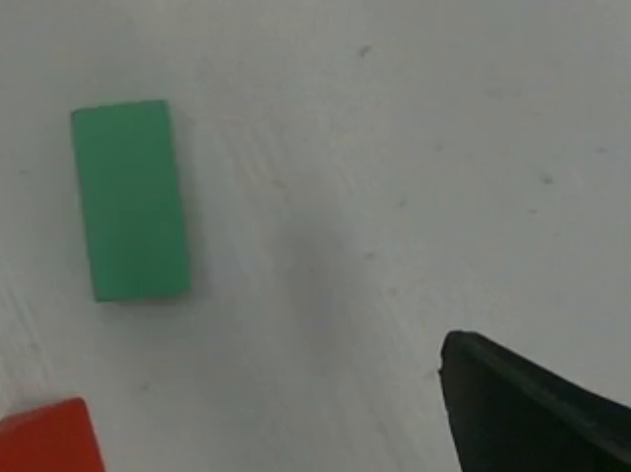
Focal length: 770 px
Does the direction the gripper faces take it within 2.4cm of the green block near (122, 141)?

no

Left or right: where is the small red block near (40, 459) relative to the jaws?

left

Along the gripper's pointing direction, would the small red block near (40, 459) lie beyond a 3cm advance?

no

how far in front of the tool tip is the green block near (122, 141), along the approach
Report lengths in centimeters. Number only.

8.7

